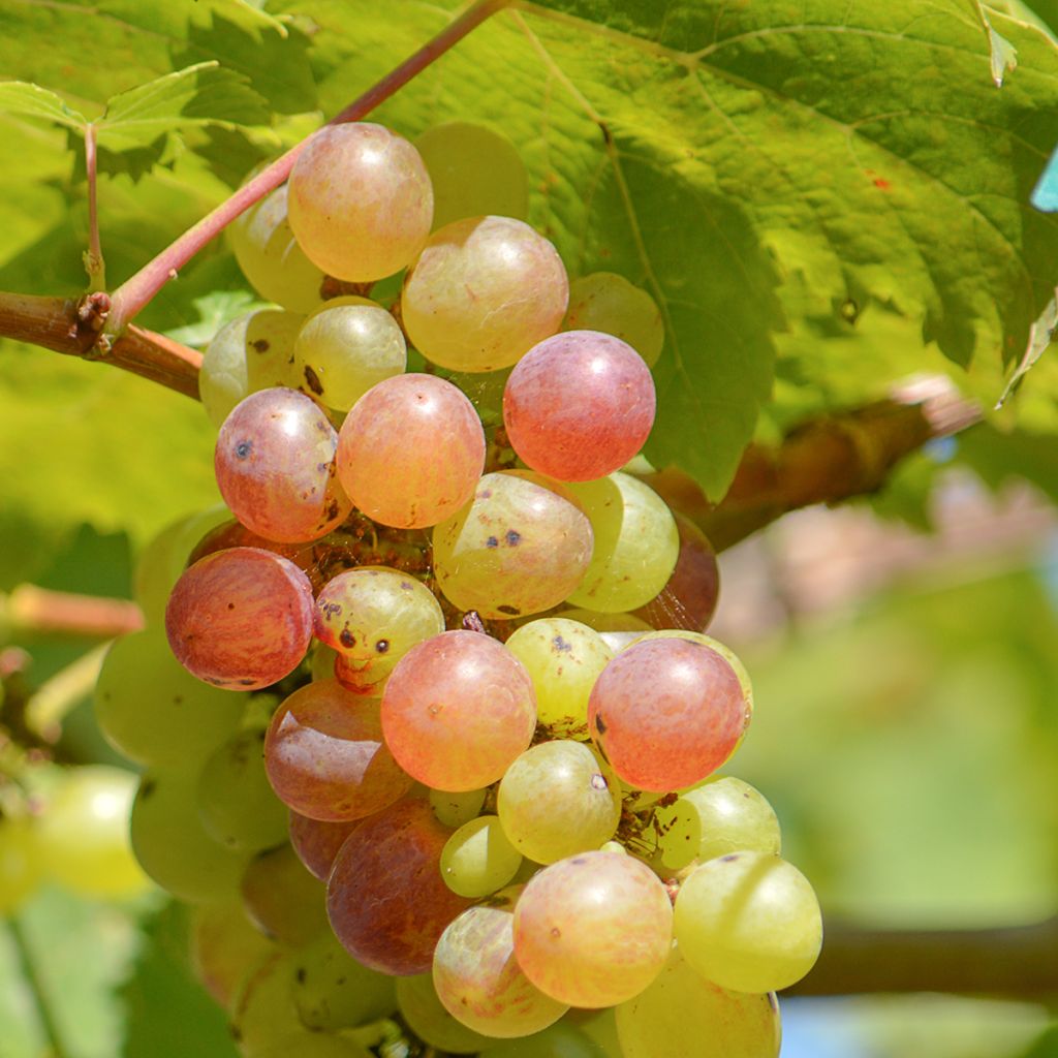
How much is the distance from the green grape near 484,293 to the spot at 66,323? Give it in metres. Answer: 0.049
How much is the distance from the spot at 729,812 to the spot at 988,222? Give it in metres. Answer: 0.090
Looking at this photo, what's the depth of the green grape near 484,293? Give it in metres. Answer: 0.250
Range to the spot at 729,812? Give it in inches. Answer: 9.5
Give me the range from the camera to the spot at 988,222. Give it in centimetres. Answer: 28.2
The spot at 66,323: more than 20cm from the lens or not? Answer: yes
